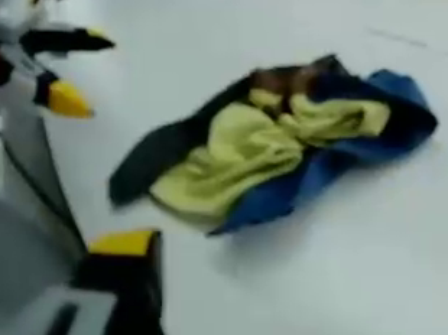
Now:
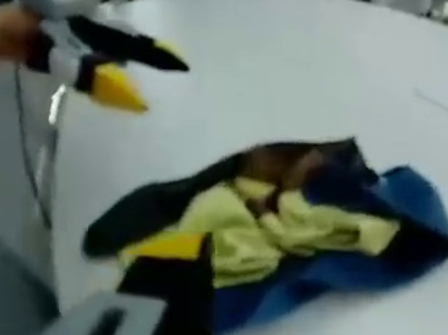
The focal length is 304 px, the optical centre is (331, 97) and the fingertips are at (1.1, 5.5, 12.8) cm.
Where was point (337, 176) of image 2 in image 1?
[331, 79]
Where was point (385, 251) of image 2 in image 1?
[383, 131]
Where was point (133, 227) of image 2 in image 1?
[158, 162]
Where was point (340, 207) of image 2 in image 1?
[342, 97]
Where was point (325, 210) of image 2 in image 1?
[331, 102]
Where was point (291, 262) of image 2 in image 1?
[311, 151]
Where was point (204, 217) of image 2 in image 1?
[229, 130]
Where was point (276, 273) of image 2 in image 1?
[303, 162]
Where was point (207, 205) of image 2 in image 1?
[227, 122]
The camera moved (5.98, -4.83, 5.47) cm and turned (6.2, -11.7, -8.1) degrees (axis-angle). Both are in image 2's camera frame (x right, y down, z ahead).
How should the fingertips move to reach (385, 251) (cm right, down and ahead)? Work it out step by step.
Match in image 1: (383, 131)
Lens distortion: too large to triangulate
Estimated depth ≈ 22.4 cm
Right of the camera ≈ 4.4 cm
Down from the camera ≈ 12.7 cm
Offset = (right, down, depth) - fingertips = (4.4, 12.7, 22.4) - (1.1, 5.5, 12.8) = (3.3, 7.2, 9.6) cm
Between the fingers? no
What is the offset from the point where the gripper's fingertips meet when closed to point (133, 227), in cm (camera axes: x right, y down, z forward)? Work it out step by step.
Match in image 1: (158, 162)
Lens distortion: too large to triangulate
Estimated depth ≈ 21.9 cm
Right of the camera ≈ -18.2 cm
Down from the camera ≈ 12.0 cm
Offset = (right, down, depth) - fingertips = (-18.2, 12.0, 21.9) - (1.1, 5.5, 12.8) = (-19.3, 6.5, 9.1) cm
Between the fingers? no
